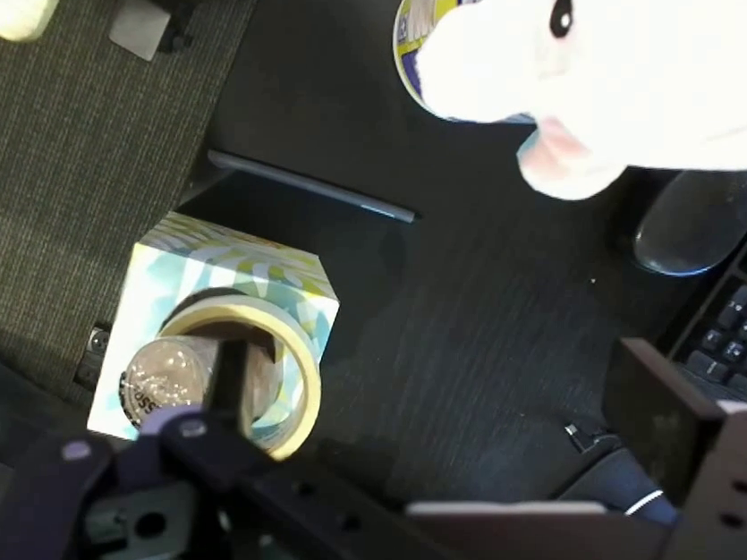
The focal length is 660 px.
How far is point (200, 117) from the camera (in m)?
1.14
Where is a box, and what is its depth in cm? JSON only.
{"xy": [137, 291], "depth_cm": 34.3}
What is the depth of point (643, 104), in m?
0.19
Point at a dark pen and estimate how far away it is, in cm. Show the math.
Pixel: (316, 186)
Endpoints: (207, 155), (415, 217)
Apparent size = √((415 - 207)² + (217 - 155)²) = 217 px
True size ≈ 15.3 cm
Depth = focal length × true size / apparent size = 660 × 15.3 / 217 = 46.5 cm
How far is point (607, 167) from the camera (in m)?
0.26
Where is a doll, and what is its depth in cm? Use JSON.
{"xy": [664, 67], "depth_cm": 17.9}
